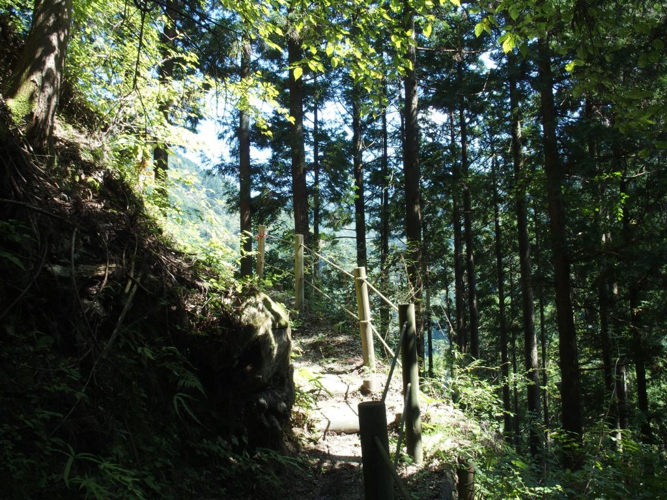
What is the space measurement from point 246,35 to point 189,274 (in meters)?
2.63

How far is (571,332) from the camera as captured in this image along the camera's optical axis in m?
8.86

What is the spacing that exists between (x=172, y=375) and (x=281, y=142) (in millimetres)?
16098

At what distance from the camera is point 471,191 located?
16.5 m

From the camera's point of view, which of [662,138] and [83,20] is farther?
[83,20]

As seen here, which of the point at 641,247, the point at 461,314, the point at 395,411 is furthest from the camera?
the point at 461,314

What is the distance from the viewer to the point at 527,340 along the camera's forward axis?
43.2ft

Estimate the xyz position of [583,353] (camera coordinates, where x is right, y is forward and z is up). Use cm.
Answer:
(832, 1389, -343)

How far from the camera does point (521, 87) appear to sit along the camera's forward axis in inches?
502

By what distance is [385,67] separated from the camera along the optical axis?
16.0 ft

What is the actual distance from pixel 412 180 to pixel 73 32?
7.68 meters

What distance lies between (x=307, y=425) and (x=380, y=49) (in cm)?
859

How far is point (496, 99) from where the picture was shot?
14.4m

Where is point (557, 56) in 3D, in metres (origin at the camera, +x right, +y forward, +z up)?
(5.79, 10.80, 4.98)

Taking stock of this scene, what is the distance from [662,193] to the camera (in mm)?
7145

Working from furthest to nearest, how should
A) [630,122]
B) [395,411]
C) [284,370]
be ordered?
[395,411], [284,370], [630,122]

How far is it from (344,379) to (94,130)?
4.58 meters

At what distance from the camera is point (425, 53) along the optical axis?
16.3m

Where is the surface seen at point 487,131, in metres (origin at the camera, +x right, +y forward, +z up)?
(6.54, 17.77, 5.05)

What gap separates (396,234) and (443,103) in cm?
851

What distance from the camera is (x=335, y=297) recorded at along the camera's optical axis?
1084cm

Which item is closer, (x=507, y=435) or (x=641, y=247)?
(x=507, y=435)

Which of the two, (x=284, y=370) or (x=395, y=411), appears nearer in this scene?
(x=284, y=370)
